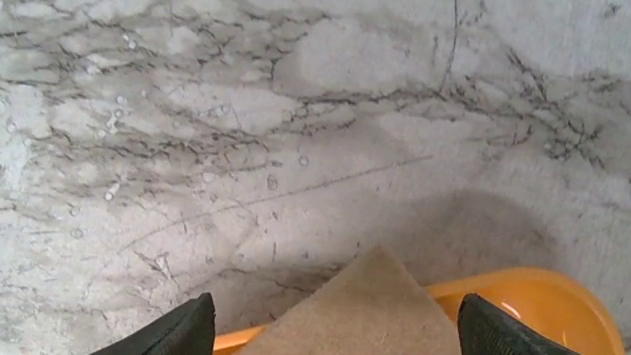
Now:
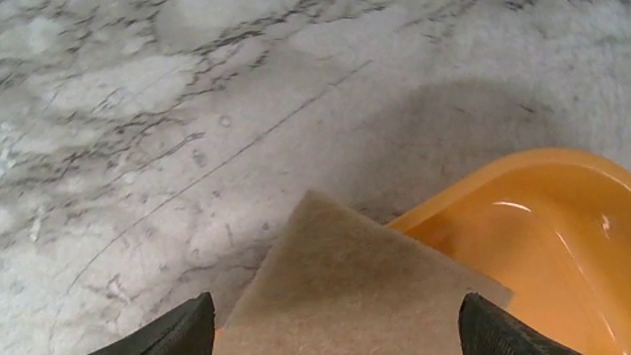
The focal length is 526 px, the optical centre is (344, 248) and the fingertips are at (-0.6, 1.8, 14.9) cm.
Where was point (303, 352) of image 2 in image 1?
out of view
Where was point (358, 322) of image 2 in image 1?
out of view
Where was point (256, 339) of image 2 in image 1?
[295, 342]
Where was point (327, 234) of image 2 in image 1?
[382, 281]
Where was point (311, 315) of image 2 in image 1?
[343, 338]
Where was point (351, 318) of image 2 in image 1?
[370, 350]
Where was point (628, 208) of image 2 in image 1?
[595, 334]
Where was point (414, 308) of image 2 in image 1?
out of view
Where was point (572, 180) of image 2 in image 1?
[561, 302]
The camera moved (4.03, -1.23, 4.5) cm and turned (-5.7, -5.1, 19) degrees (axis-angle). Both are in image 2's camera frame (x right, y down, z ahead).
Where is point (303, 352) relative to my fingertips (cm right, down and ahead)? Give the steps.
Same point in image 1: out of view, so can't triangulate
Estimated depth ≈ 19.3 cm
Right of the camera = (x − centre x) × depth ÷ focal length = (303 − 344) × 19.3 ÷ 526 = -1.5 cm
Down from the camera = (y − centre y) × depth ÷ focal length = (352 − 248) × 19.3 ÷ 526 = 3.8 cm
From the fingertips = (right, down, depth) − fingertips = (-1.5, 3.8, 19.3) − (-0.6, 1.8, 14.9) = (-0.9, 2.0, 4.4) cm
Is that point where the fingertips would close? no
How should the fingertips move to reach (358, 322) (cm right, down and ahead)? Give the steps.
Same point in image 1: out of view, so can't triangulate
Estimated depth ≈ 19.3 cm
Right of the camera = (x − centre x) × depth ÷ focal length = (358 − 344) × 19.3 ÷ 526 = 0.5 cm
Down from the camera = (y − centre y) × depth ÷ focal length = (322 − 248) × 19.3 ÷ 526 = 2.7 cm
From the fingertips = (right, down, depth) − fingertips = (0.5, 2.7, 19.3) − (-0.6, 1.8, 14.9) = (1.1, 0.9, 4.4) cm
Is that point where the fingertips would close? no
